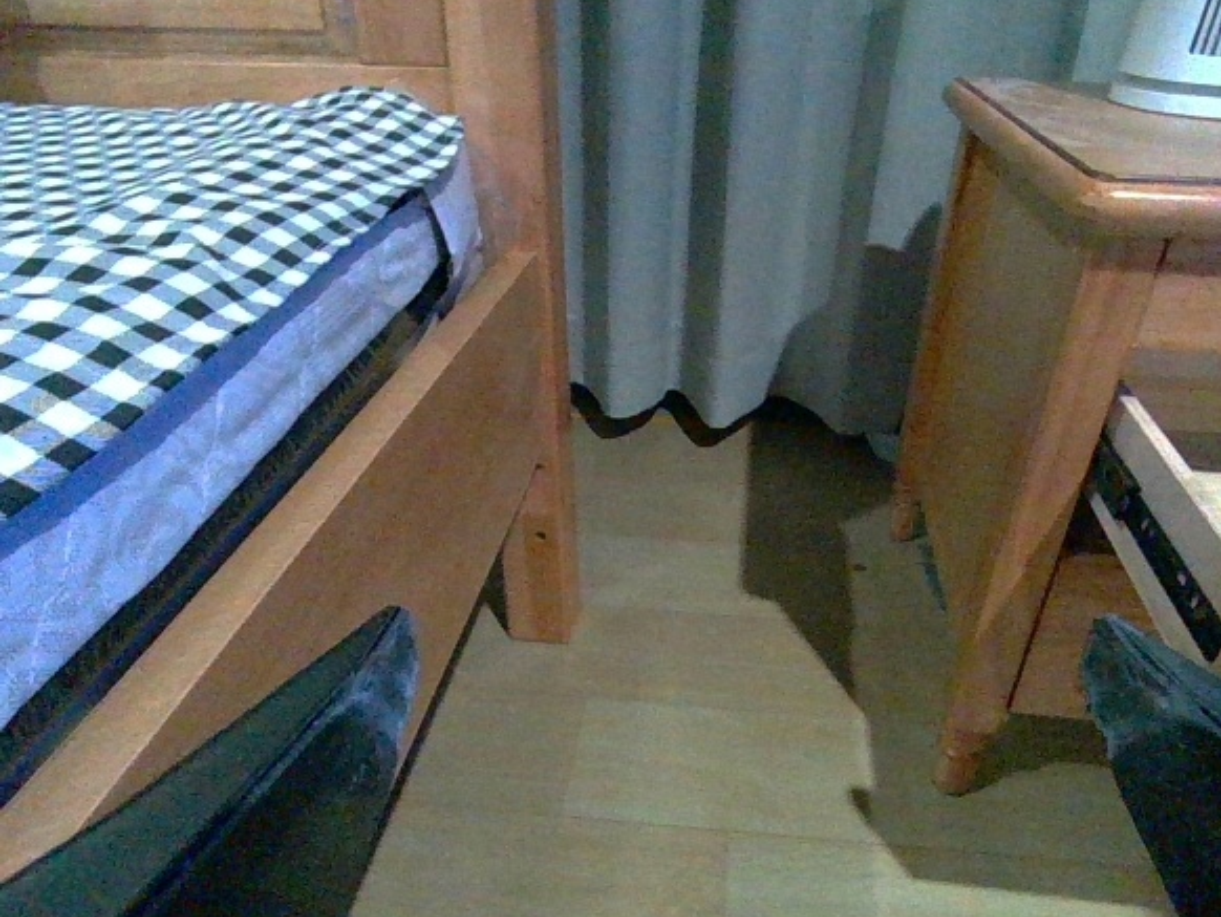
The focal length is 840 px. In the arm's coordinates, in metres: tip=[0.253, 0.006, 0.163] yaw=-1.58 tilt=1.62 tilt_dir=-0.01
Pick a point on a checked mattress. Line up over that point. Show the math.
Checked mattress: at (191, 309)
Where the gripper would land: below the image
Gap right in the image ≈ -0.176 m
Gap up in the image ≈ 0.203 m
Image right, in the arm's axes = (cos(yaw), sin(yaw)) = (cos(-1.58), sin(-1.58)) = (-0.009, -1.000)
Image up, in the arm's axes = (-sin(yaw), cos(yaw)) = (1.000, -0.009)
Move = gap right × image right + gap up × image up = -0.176 × (-0.009, -1.000) + 0.203 × (1.000, -0.009) = (0.205, 0.174) m
New position = tip + move = (0.253, 0.006) + (0.205, 0.174) = (0.458, 0.180) m
Distance to move = √(0.205² + 0.174²) = 0.269 m
Lined up already (within 0.02 m)? 0.269 ≥ 0.02, so no
